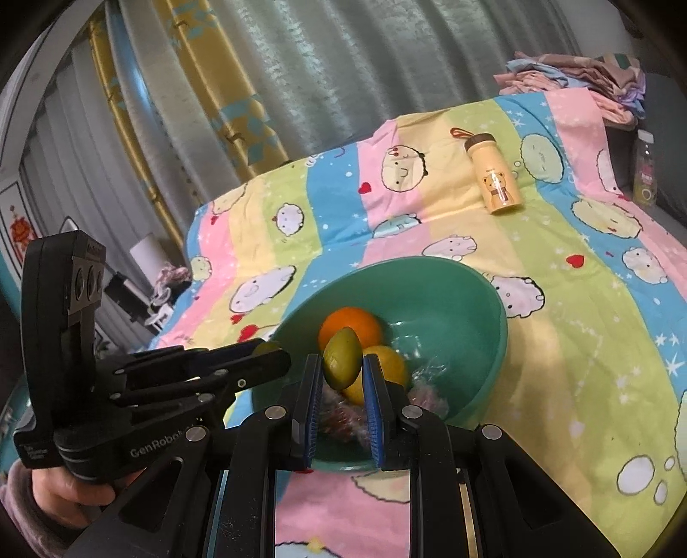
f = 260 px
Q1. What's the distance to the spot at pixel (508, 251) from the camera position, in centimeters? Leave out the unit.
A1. 30.3

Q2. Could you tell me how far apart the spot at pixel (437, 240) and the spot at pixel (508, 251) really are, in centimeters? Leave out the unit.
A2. 12.2

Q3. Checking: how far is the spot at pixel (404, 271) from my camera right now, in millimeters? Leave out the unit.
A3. 259

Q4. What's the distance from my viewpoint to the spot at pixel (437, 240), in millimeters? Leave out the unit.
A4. 398

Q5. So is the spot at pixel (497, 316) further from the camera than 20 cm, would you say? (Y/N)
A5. N

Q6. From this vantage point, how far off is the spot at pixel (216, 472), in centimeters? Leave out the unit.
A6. 6.0

